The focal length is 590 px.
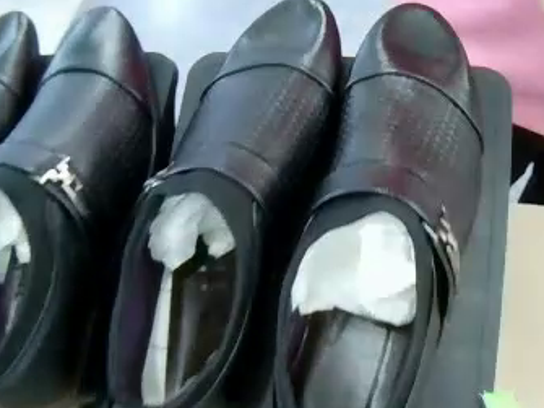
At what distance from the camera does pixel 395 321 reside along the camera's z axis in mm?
257

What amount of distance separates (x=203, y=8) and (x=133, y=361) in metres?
1.885

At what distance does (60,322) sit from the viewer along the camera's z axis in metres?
0.291

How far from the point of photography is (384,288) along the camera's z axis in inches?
10.14

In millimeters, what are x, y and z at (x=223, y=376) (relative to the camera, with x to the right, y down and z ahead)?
(-23, 77, 258)

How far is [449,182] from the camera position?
0.278m

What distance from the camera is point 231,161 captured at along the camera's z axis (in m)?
0.272

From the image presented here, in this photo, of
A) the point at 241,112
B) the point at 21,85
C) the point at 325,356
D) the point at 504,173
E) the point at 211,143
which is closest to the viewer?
the point at 325,356

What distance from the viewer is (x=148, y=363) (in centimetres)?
29.6

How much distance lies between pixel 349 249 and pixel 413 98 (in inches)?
3.93

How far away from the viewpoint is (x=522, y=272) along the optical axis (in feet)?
1.331

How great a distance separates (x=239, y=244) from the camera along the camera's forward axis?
0.870 ft

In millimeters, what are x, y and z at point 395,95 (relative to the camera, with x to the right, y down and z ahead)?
(65, -59, 308)

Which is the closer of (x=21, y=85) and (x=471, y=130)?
(x=471, y=130)

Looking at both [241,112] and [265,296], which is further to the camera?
[241,112]

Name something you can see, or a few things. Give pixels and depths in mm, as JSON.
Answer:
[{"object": "flat matte-black stand", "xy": [466, 343], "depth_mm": 312}]

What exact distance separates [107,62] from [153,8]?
5.992 feet

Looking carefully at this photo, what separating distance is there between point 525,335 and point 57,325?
1.004 feet
